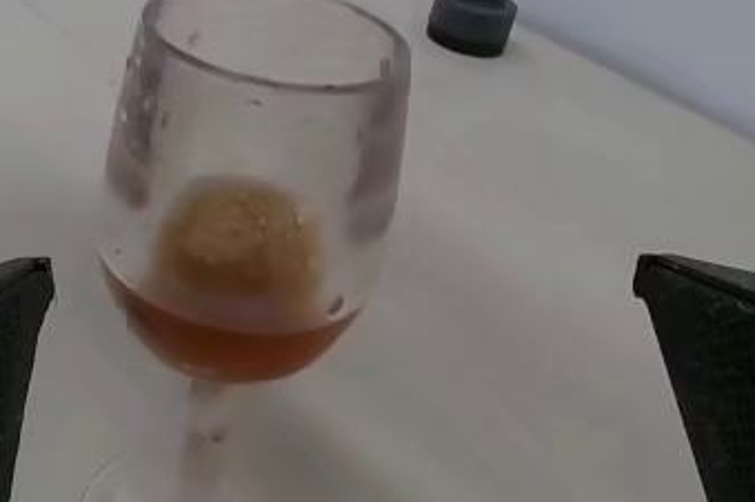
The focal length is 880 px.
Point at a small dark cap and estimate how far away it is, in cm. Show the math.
Location: (469, 16)
Opposite edges: (431, 7), (509, 33)
Apparent size = sqrt((509 - 431)^2 + (33 - 7)^2) = 82 px
True size ≈ 6.1 cm
Distance from the camera = focal length * true size / apparent size = 880 * 6.1 / 82 = 65.5 cm
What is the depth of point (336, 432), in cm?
32.6
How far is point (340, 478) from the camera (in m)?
0.31
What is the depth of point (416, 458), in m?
0.32
